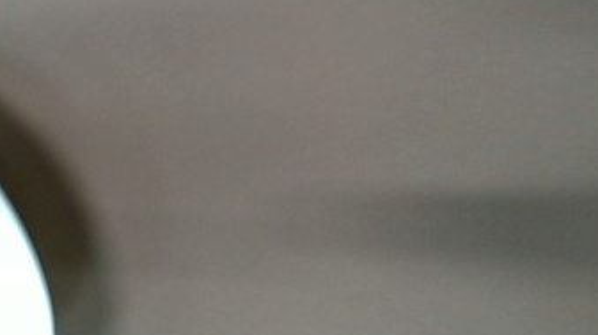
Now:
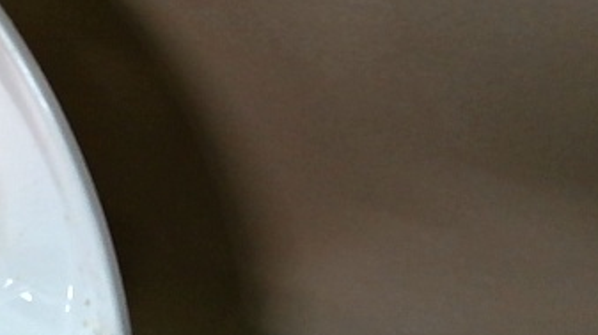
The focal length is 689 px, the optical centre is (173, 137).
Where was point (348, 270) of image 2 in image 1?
[86, 166]
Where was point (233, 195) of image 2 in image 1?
[31, 152]
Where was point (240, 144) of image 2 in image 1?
[25, 127]
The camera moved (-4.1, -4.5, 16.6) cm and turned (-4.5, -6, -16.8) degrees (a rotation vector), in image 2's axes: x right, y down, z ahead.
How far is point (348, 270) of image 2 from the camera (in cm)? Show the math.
Match in image 1: (86, 166)
Lens distortion: small
With the camera's turn undone = (86, 166) rotated by (4.5, 6, 16.8) degrees = (161, 97)
Shift in x = 161 - 348 = -187 px
Pixels from centre = 161 - 173 = -12 px
Depth = (focal length * move right - pixels from centre * move ahead) / shift = (689 * (-4.1) - (-12) * 16.6) / (-187) = (-2824.9 - (-199.2)) / (-187) = -2625.7 / (-187) = 14.0 cm
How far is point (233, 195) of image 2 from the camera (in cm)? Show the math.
Match in image 1: (31, 152)
Lens distortion: small
With the camera's turn undone = (31, 152) rotated by (4.5, 6, 16.8) degrees = (113, 68)
Shift in y = 68 - 195 = -127 px
Pixels from centre = 68 - 137 = -69 px
Depth = (focal length * move down - pixels from centre * move ahead) / shift = (689 * (-4.5) - (-69) * 16.6) / (-127) = (-3100.5 - (-1145.4)) / (-127) = -1955.1 / (-127) = 15.4 cm
